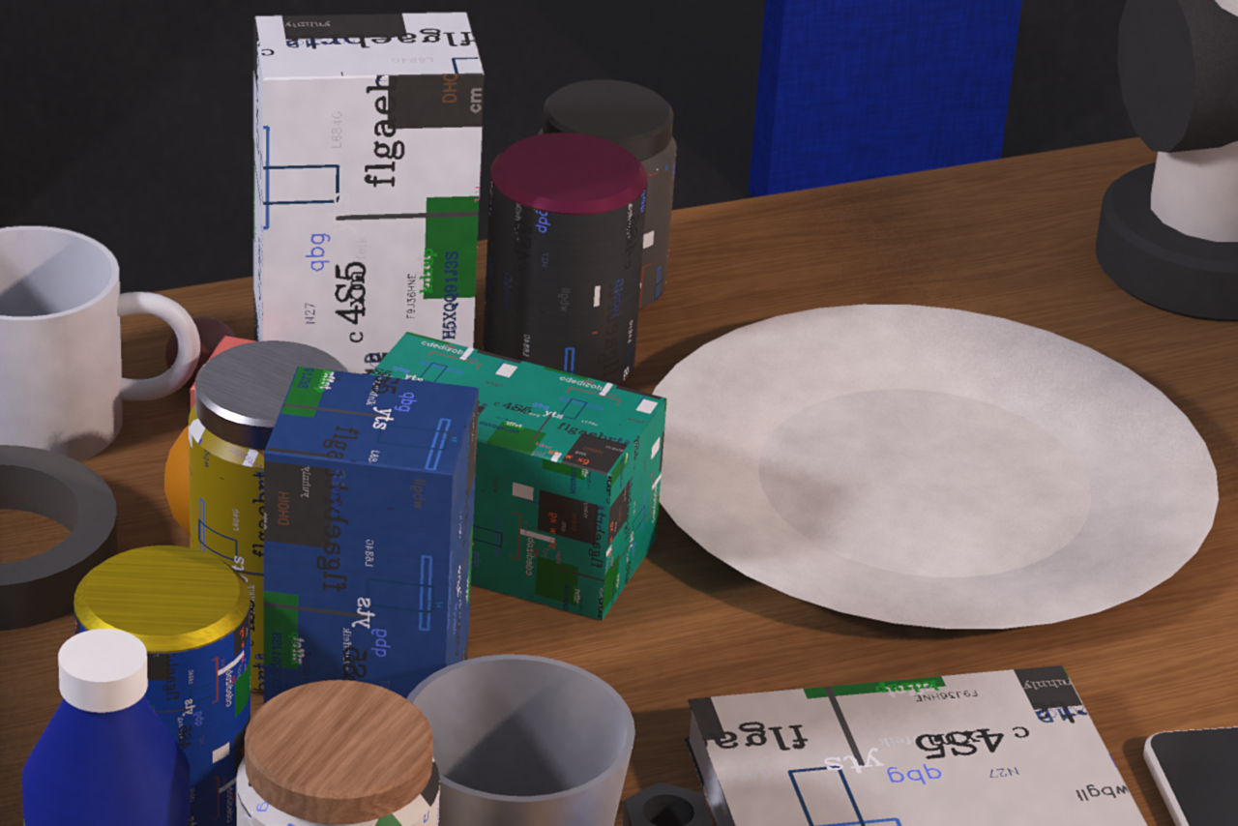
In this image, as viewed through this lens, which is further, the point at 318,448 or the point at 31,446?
the point at 31,446

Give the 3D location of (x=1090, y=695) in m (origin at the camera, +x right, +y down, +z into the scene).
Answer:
(0.202, 0.121, 1.477)

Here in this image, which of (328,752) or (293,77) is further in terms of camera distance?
(293,77)

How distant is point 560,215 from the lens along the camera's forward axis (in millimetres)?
1587

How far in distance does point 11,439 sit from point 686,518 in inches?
12.17

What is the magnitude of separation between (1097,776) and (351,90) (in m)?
0.447

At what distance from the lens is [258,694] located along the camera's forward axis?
144.5 centimetres

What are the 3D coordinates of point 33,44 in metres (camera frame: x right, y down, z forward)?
(-0.592, -0.372, 3.482)

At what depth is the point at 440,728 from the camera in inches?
51.30

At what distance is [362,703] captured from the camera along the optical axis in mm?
1209

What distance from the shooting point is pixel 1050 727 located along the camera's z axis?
55.98 inches

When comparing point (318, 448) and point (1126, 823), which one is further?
point (1126, 823)

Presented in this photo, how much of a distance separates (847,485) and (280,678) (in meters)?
0.362

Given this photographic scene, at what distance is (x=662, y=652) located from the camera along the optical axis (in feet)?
4.874

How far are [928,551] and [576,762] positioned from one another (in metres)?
0.293

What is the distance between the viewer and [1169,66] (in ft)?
5.561

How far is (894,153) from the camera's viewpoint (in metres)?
3.299
